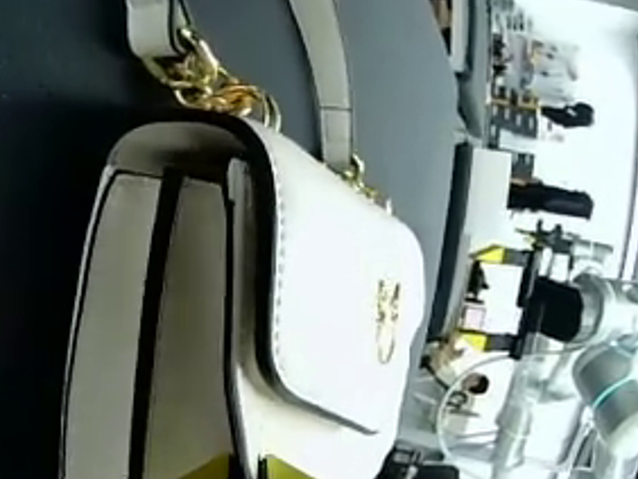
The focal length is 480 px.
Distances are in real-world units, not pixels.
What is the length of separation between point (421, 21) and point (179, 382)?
1.637 feet

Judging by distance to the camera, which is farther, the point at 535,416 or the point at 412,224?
the point at 535,416

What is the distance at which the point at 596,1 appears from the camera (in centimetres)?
393.2

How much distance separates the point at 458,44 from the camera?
4.842ft

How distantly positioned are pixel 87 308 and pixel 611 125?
5.387m

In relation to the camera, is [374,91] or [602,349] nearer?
[374,91]

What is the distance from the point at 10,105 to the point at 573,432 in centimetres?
506.5

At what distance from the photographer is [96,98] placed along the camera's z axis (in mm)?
107

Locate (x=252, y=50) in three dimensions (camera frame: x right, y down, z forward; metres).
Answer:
(-0.024, -0.074, 0.175)

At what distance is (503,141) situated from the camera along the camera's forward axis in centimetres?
465.7

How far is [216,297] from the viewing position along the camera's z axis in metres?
0.113

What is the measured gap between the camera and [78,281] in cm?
10.7

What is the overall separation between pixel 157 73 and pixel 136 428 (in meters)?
0.097

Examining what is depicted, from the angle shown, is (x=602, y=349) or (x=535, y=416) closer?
(x=602, y=349)

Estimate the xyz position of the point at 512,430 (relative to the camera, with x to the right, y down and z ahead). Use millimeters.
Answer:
(876, 801, 1865)

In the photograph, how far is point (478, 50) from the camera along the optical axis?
1.609 meters

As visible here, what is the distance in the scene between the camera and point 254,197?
4.38 inches

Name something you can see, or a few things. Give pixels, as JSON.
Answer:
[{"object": "bag", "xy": [315, 297]}, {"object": "short gold chain", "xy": [213, 91]}]
